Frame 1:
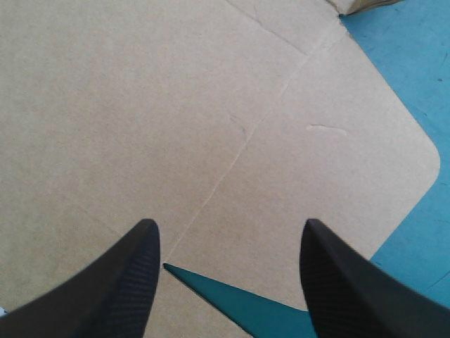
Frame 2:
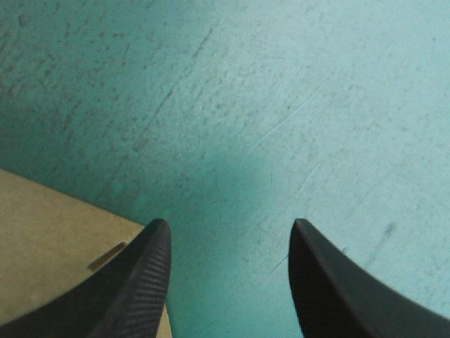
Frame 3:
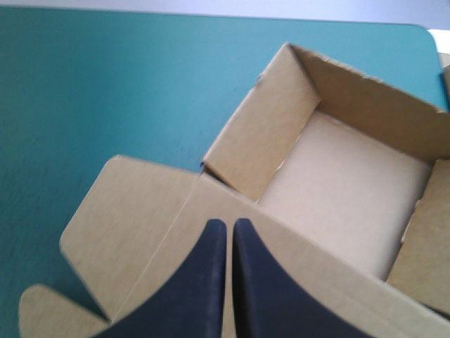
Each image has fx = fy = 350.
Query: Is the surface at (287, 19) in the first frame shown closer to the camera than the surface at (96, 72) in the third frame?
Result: Yep
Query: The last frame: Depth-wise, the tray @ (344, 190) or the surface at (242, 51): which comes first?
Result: The tray @ (344, 190)
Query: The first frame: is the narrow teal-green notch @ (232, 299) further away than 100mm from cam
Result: Yep
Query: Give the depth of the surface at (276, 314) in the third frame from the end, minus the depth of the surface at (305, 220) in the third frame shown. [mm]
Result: -217mm
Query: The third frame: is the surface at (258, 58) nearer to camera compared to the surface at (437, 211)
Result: Nope
